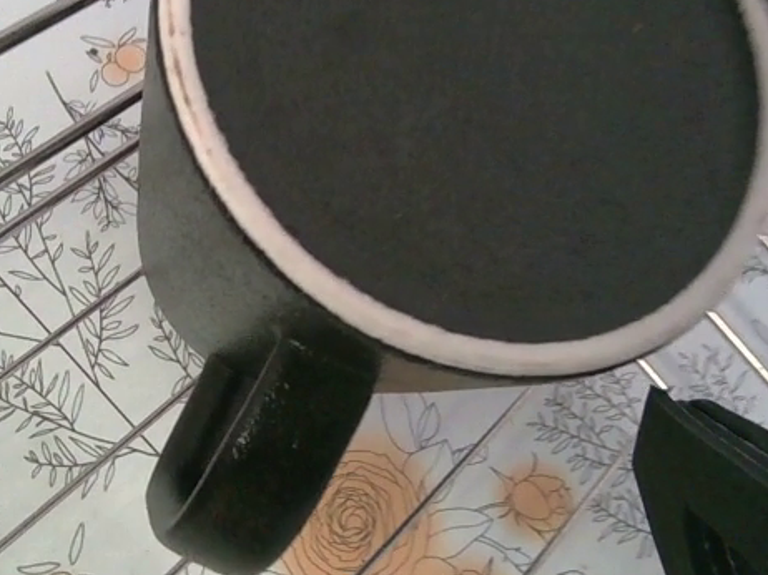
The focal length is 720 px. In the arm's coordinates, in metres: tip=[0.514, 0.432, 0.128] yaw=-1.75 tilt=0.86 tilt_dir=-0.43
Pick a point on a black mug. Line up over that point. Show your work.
Black mug: at (462, 100)
Where the gripper would land: (326, 448)
Offset right in the image ≈ 0.009 m
Offset up in the image ≈ 0.037 m
Image right, in the arm's axes = (cos(yaw), sin(yaw)) = (cos(-1.75), sin(-1.75)) = (-0.178, -0.984)
Image up, in the arm's axes = (-sin(yaw), cos(yaw)) = (0.984, -0.178)
Move = offset right * image right + offset up * image up = 0.009 * (-0.178, -0.984) + 0.037 * (0.984, -0.178) = (0.035, -0.015) m
Target = tip + move = (0.514, 0.432) + (0.035, -0.015) = (0.549, 0.417) m
Length of the move = sqrt(0.035^2 + (-0.015)^2) = 0.038 m
Lined up already (within 0.02 m)? 0.038 >= 0.02, so no
